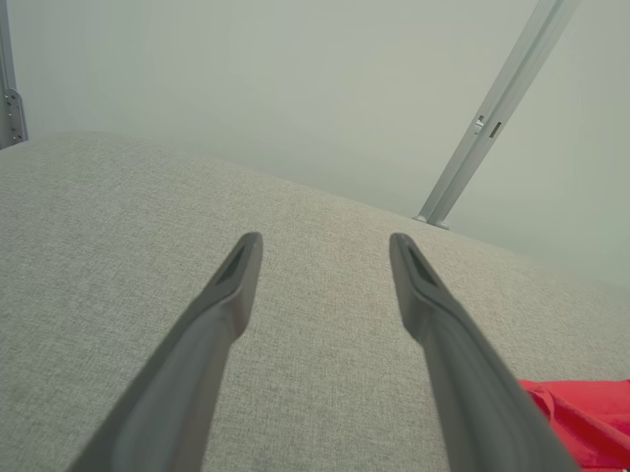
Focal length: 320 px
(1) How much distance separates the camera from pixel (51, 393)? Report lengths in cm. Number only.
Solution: 16.5
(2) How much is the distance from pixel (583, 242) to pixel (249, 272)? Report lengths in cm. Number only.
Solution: 100.6
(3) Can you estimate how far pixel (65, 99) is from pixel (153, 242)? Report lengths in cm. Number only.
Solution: 65.8
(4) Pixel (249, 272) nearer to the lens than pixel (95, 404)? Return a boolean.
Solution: True
